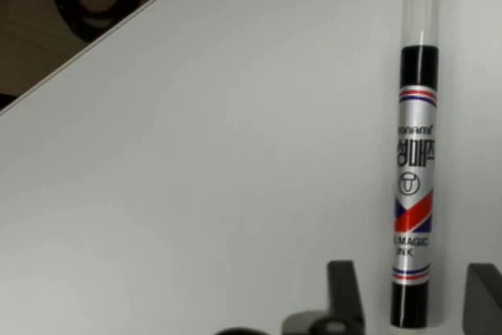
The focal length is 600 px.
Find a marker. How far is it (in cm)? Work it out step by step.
Location: (413, 156)
Endpoints: (396, 150), (435, 152)
Apparent span = sqrt((435 - 396)**2 + (152 - 150)**2) = 39 px
True span ~ 1.6 cm
Distance = focal length * true span / apparent span = 600 * 1.6 / 39 = 24.6 cm
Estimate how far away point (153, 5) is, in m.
0.270
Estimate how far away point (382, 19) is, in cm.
25.2
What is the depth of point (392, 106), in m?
0.255
